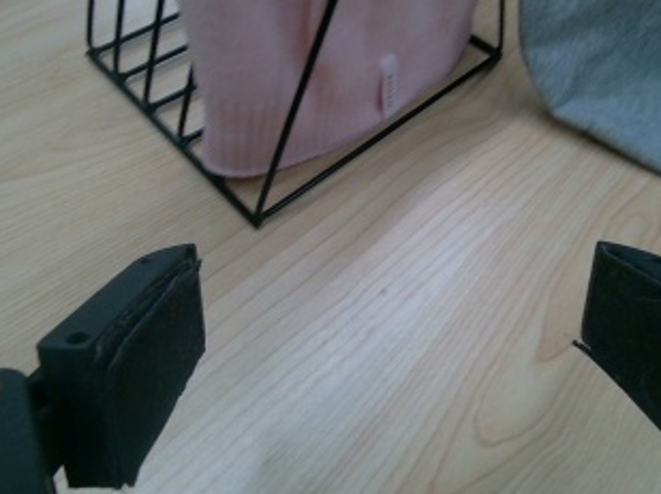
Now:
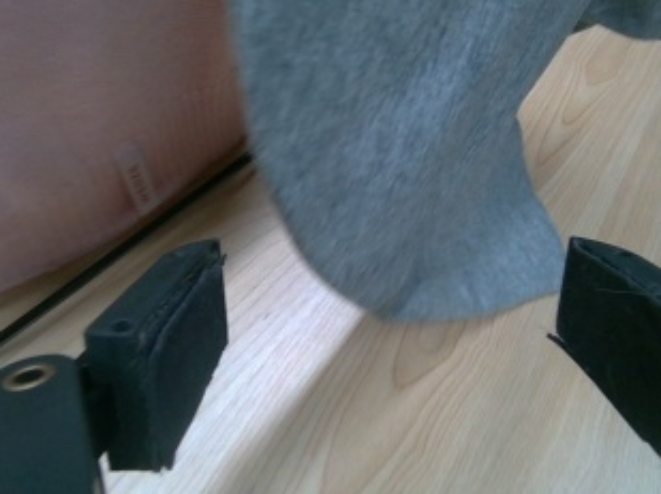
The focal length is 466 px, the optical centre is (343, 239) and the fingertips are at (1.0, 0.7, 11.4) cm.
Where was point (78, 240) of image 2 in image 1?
[341, 133]
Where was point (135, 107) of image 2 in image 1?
[407, 20]
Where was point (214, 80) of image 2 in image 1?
[454, 6]
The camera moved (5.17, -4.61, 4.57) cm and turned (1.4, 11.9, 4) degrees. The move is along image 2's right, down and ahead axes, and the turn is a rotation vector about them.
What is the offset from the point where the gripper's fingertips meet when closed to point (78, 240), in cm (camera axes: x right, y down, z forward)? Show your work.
Same point in image 1: (341, 133)
Lens distortion: small
Without the rotation = (341, 133) rotated by (-1.4, -11.9, -4) degrees = (236, 146)
Shift in x = 236 - 78 = 158 px
Pixels from centre = 236 - 343 = -107 px
Depth = (focal length * move right - pixels from centre * move ahead) / shift = (466 * 5.17 - (-107) * 4.57) / 158 = (2409.22 - (-488.99)) / 158 = 2898.21 / 158 = 18.3 cm
Right of the camera = (x - centre x) * depth / focal length = (78 - 343) * 18.3 / 466 = -10.4 cm
Down from the camera = (y - centre y) * depth / focal length = (240 - 239) * 18.3 / 466 = 0.0 cm
From the fingertips = (right, down, depth) - fingertips = (-10.4, 0.0, 18.3) - (1.0, 0.7, 11.4) = (-11.4, -0.7, 6.9) cm
Between the fingers? no
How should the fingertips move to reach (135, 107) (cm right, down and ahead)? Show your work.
Same point in image 1: (407, 20)
Lens distortion: small
Without the rotation = (407, 20) rotated by (-1.4, -11.9, -4) degrees = (295, 34)
Shift in x = 295 - 135 = 160 px
Pixels from centre = 295 - 343 = -48 px
Depth = (focal length * move right - pixels from centre * move ahead) / shift = (466 * 5.17 - (-48) * 4.57) / 160 = (2409.22 - (-219.36)) / 160 = 2628.58 / 160 = 16.4 cm
Right of the camera = (x - centre x) * depth / focal length = (135 - 343) * 16.4 / 466 = -7.3 cm
Down from the camera = (y - centre y) * depth / focal length = (107 - 239) * 16.4 / 466 = -4.6 cm
From the fingertips = (right, down, depth) - fingertips = (-7.3, -4.6, 16.4) - (1.0, 0.7, 11.4) = (-8.3, -5.3, 5.0) cm
Between the fingers? no
